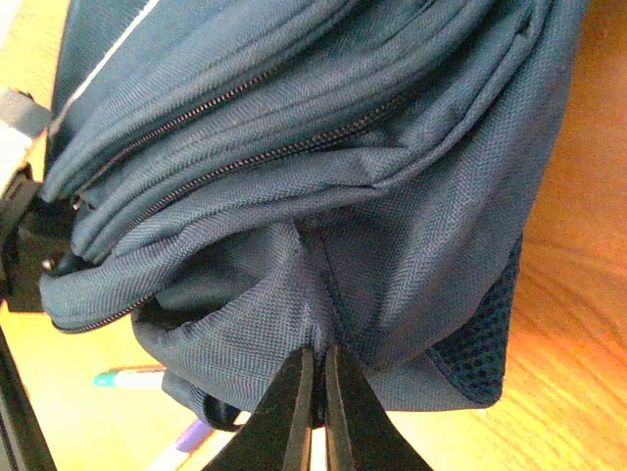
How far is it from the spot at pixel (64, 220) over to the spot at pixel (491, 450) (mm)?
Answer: 247 mm
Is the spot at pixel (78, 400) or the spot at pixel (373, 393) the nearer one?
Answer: The spot at pixel (373, 393)
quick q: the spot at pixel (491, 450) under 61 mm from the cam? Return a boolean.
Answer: False
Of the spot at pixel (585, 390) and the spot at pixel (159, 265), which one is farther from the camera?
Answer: The spot at pixel (585, 390)
